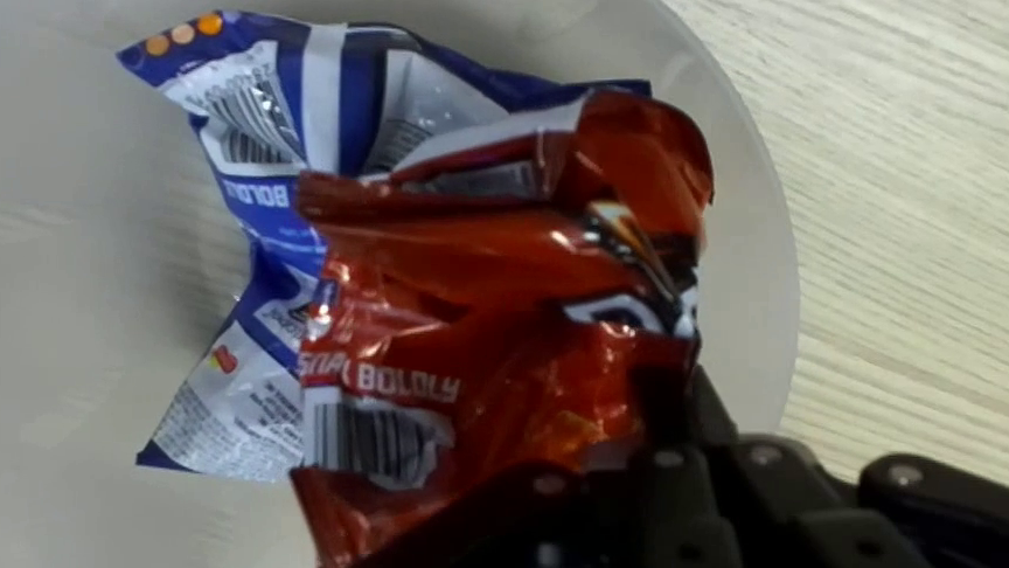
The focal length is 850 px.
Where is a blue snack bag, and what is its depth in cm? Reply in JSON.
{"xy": [321, 97], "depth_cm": 19.1}
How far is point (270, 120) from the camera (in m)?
0.200
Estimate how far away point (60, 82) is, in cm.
19.3
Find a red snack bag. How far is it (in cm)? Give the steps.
Position in the image: (508, 284)
Edges: (302, 380), (694, 266)
Apparent size = sqrt((694 - 302)^2 + (380 - 266)^2) = 408 px
Physical size ≈ 7.6 cm
Distance from the camera = focal length * physical size / apparent size = 850 * 7.6 / 408 = 15.8 cm
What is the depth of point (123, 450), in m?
0.255
